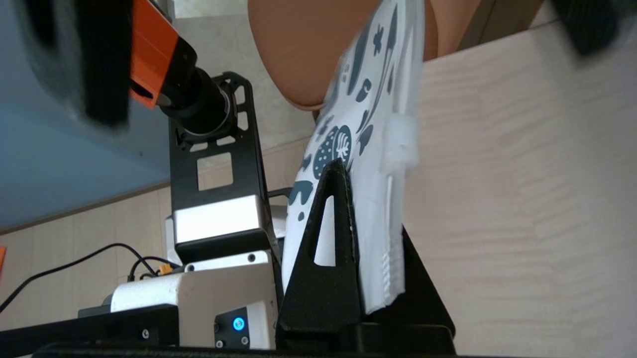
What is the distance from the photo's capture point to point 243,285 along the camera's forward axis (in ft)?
1.223

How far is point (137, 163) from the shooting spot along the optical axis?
1.120 metres

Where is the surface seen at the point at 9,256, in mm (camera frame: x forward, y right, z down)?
(1502, -1485, 369)

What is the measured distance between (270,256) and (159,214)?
0.998 m

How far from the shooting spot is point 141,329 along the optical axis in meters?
0.222

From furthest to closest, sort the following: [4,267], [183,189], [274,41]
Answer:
[4,267] → [274,41] → [183,189]

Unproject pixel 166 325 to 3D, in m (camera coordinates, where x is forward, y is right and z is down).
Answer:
(0.231, -0.113, 0.107)

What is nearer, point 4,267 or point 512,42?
point 512,42

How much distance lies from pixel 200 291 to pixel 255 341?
199mm

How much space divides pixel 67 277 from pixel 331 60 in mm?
1487

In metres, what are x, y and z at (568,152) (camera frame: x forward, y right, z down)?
(0.267, 0.208, -0.022)

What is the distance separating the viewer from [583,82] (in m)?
0.277

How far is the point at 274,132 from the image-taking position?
1.332 meters

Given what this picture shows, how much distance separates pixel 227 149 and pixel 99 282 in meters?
1.196

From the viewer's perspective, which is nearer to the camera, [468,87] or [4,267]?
[468,87]

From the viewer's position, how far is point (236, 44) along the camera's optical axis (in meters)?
1.558

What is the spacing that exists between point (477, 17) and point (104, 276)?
5.147 feet

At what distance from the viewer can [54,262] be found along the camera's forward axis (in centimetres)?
139.9

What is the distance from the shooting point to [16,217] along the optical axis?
135.4 cm

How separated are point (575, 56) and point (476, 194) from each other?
0.501 feet

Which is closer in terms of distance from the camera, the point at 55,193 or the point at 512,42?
the point at 512,42

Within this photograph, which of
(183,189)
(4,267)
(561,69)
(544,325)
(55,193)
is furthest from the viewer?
(4,267)

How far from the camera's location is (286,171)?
1.257 m
